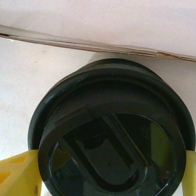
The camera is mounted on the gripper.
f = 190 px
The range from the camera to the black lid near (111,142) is 3.6 inches.
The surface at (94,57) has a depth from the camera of 6.3 inches.
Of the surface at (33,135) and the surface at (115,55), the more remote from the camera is the surface at (115,55).
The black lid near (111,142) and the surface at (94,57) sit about 3.5 inches from each other.
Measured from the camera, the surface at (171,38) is 4.4 inches away.
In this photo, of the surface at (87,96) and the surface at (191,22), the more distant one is the surface at (191,22).
